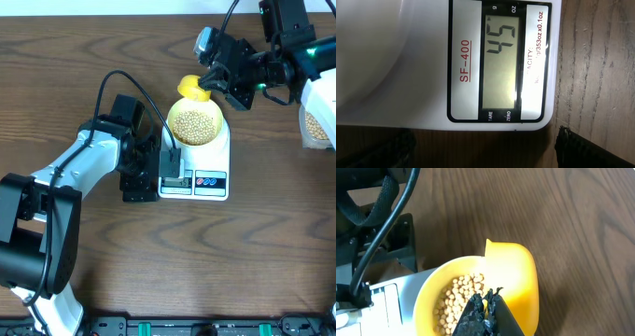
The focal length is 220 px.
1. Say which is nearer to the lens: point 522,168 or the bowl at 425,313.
bowl at 425,313
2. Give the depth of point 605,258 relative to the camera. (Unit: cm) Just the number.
33.7
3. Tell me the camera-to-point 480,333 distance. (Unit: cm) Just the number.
6.8
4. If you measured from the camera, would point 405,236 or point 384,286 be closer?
point 405,236
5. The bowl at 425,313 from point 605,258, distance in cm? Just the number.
26.4
